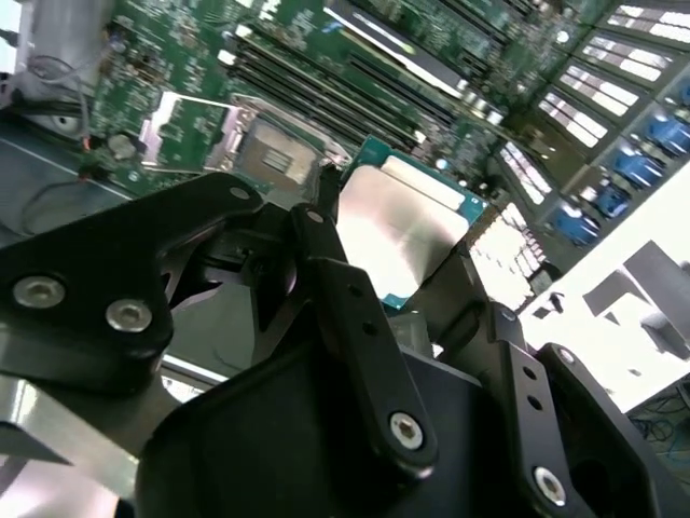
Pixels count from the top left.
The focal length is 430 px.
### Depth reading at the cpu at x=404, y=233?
0.146 m

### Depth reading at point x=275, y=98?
0.313 m

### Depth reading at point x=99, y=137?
0.336 m

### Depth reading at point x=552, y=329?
0.465 m

